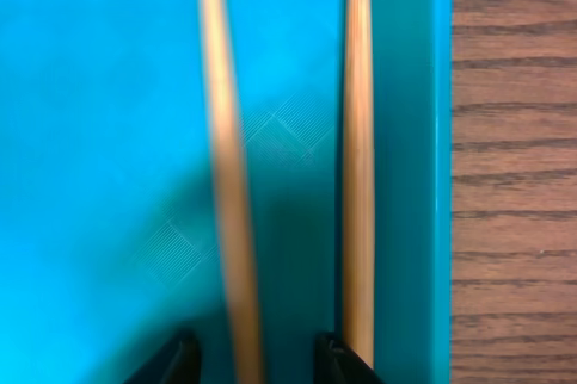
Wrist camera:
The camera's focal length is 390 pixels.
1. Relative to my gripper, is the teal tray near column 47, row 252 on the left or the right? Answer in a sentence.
The side of the gripper that the teal tray near column 47, row 252 is on is the left.
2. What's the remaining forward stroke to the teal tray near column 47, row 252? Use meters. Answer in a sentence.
The remaining forward travel before the fingers are even with the teal tray near column 47, row 252 is 0.014 meters.
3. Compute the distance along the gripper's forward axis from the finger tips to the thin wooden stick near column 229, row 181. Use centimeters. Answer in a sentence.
The forward offset of the thin wooden stick near column 229, row 181 from the gripper's fingertips along the tool axis is 2.0 centimeters.
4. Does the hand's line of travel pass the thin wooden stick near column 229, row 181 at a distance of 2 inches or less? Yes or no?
Yes
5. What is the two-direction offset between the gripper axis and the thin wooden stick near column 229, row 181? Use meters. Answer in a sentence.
Move the gripper 0.006 meters to the left and 0.036 meters up.
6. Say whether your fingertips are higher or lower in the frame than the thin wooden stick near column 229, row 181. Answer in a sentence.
The fingertips are lower in the frame.
